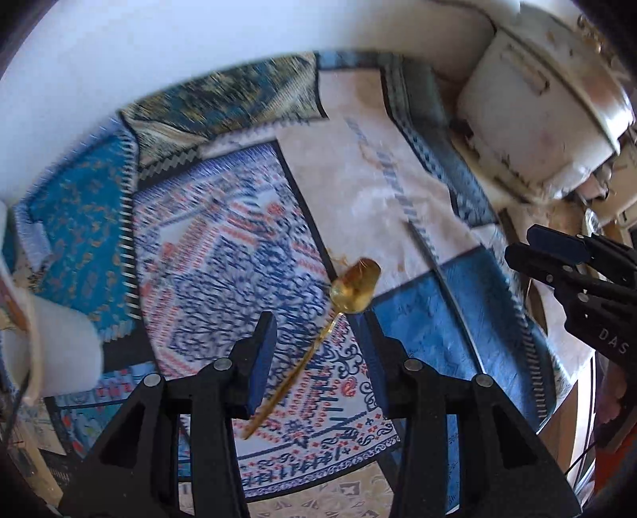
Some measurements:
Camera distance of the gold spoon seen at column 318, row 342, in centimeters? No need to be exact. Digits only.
19
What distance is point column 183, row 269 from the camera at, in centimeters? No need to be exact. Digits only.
19
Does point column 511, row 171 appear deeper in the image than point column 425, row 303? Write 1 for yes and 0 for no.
1
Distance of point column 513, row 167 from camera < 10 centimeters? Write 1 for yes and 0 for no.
0
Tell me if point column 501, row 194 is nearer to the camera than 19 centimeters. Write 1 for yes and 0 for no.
0
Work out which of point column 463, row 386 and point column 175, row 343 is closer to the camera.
point column 463, row 386
